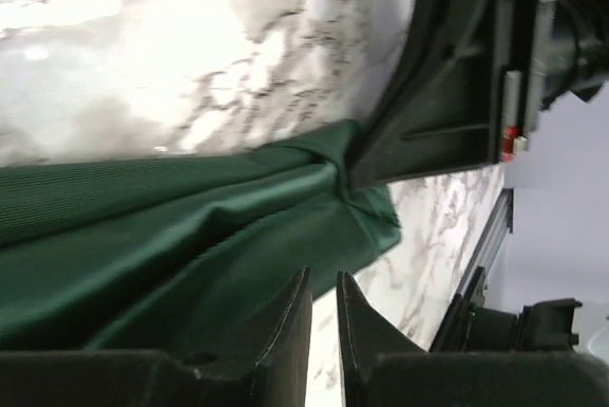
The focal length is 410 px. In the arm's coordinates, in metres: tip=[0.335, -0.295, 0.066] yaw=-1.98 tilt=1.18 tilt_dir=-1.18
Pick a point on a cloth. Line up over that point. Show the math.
Cloth: at (134, 254)
Where the gripper would land: (256, 269)
Offset right in the picture ≈ -0.050 m
Offset up in the picture ≈ 0.015 m
Picture right, in the arm's axes = (cos(yaw), sin(yaw)) = (cos(-1.98), sin(-1.98)) = (-0.398, -0.917)
Picture up, in the arm's axes = (-sin(yaw), cos(yaw)) = (0.917, -0.398)
Move = offset right × picture right + offset up × picture up = -0.050 × (-0.398, -0.917) + 0.015 × (0.917, -0.398) = (0.034, 0.040) m
Goal = tip + move = (0.335, -0.295) + (0.034, 0.040) = (0.369, -0.255) m
Distance to move = √(0.034² + 0.040²) = 0.052 m
Lined up to begin with (within 0.02 m)? 0.052 ≥ 0.02, so no
